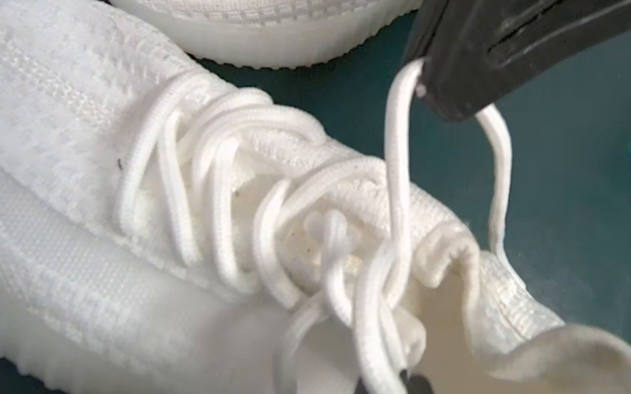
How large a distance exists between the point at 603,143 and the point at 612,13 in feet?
0.54

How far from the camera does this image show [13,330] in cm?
14.3

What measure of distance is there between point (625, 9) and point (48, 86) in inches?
6.11

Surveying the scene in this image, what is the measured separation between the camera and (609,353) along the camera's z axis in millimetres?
87

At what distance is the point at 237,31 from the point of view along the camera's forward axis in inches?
7.23

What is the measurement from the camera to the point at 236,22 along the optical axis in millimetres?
182

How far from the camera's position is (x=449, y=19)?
0.10m

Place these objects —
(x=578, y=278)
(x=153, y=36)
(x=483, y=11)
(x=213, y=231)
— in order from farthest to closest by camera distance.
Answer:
(x=578, y=278), (x=153, y=36), (x=213, y=231), (x=483, y=11)

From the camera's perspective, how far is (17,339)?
143mm

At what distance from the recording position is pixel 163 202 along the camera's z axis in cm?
13.5

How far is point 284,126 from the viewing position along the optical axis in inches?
5.23

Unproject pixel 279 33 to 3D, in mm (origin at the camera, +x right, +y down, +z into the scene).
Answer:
(-13, -60, 187)

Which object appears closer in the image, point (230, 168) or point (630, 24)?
point (630, 24)

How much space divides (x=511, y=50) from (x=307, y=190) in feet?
0.19

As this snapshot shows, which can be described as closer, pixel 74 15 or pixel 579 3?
pixel 579 3

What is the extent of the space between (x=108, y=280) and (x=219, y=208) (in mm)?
33

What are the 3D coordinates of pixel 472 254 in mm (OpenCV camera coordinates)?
(38, 12, 112)

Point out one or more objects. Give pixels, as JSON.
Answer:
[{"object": "white laces", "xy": [233, 188]}]
